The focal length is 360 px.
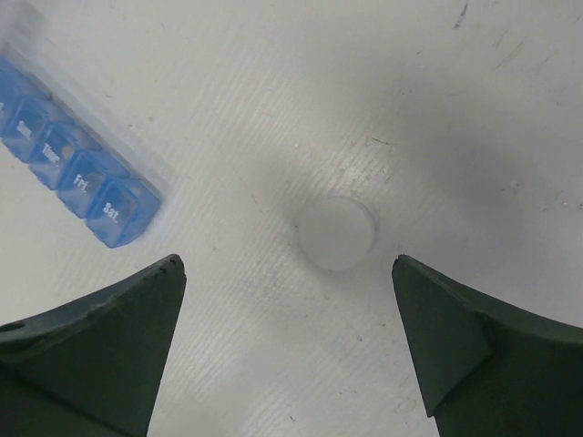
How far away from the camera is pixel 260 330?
0.218m

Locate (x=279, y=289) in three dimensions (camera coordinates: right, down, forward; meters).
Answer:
(-0.008, 0.041, 0.211)

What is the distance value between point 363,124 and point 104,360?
0.156 meters

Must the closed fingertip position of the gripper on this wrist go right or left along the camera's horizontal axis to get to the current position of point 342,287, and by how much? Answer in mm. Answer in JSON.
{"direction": "right", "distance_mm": 30}

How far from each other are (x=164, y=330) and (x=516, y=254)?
163 millimetres

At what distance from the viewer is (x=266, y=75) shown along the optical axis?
19.9 centimetres

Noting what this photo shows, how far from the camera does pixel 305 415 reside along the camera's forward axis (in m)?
0.216

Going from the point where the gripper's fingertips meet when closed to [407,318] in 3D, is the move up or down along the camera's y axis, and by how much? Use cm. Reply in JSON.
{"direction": "down", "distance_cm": 1.9}

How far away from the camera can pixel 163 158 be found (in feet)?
0.739

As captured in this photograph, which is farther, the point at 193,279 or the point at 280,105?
the point at 193,279

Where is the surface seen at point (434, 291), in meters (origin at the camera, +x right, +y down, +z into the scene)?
(0.043, 0.022, 0.109)

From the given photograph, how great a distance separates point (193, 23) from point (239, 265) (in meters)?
0.147

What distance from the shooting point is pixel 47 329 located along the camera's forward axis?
0.239ft

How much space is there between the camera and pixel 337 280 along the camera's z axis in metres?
0.200

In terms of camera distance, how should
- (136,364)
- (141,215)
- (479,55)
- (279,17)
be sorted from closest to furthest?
(136,364) < (479,55) < (279,17) < (141,215)

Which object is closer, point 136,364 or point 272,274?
point 136,364

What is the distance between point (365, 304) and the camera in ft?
0.647

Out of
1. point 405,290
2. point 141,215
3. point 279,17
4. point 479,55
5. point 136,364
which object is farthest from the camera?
point 141,215

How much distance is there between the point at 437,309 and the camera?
0.107 metres

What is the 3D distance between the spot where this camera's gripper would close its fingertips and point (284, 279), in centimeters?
6.3

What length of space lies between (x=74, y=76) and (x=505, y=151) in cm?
26.9

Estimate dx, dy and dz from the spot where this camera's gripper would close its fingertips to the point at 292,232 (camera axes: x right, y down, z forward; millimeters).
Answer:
(1, -11, 56)

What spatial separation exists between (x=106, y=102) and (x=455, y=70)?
8.39 inches

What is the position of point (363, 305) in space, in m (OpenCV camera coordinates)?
(0.040, 0.047, 0.198)

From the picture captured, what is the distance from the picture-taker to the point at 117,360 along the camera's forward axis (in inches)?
3.60

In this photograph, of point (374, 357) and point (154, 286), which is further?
point (374, 357)
